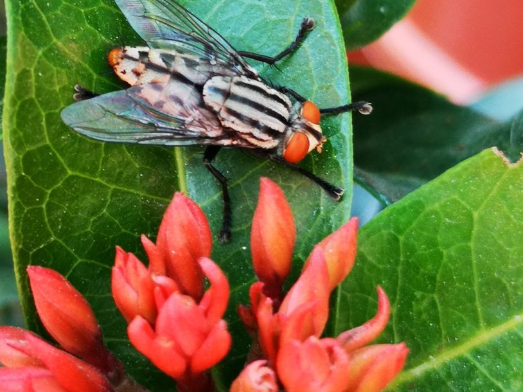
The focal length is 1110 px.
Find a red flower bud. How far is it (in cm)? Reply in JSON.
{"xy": [272, 238], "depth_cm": 5.3}
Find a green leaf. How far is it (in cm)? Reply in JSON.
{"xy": [71, 27], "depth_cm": 5.6}
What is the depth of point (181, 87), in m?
0.067
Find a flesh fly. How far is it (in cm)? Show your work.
Pixel: (200, 93)
Endpoints: (108, 58), (323, 142)
Span in pixels = √((323 - 108)² + (142 - 58)²) = 231 px
Real span ≈ 1.3 cm
Depth = focal length × real span / span in pixels = 1110 × 1.3 / 231 = 6.2 cm
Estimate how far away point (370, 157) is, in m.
0.082
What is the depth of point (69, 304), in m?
0.051
